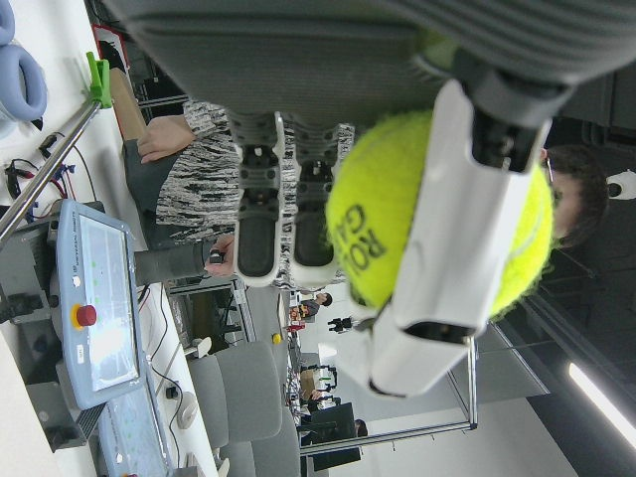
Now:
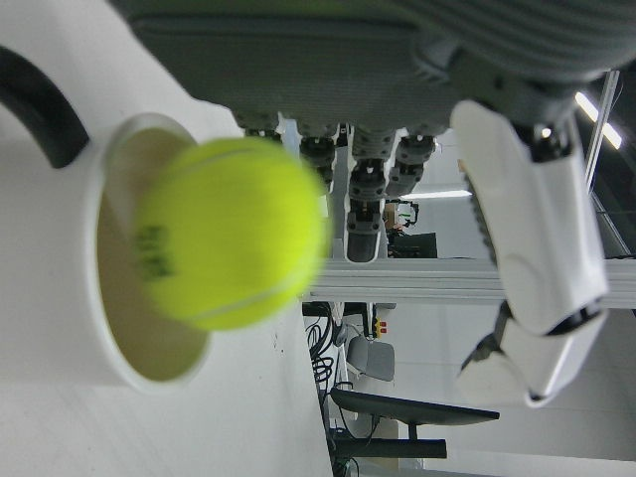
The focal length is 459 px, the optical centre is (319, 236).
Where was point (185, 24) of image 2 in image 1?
on the gripper
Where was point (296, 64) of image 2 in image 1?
on the gripper
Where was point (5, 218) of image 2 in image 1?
out of view
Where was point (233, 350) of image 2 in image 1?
out of view
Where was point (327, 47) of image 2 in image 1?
on the gripper
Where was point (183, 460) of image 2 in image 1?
out of view
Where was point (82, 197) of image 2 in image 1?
out of view
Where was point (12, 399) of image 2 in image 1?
out of view
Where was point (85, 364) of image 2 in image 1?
out of view
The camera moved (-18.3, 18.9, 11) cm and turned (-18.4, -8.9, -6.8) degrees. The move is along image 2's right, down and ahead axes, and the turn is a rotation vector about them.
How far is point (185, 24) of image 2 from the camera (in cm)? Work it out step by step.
In image 1: it moves with the camera, so can't triangulate
Depth by eye ≈ 8.1 cm
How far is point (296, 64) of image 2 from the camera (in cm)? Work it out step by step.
In image 1: it moves with the camera, so can't triangulate
Depth by eye ≈ 8.7 cm
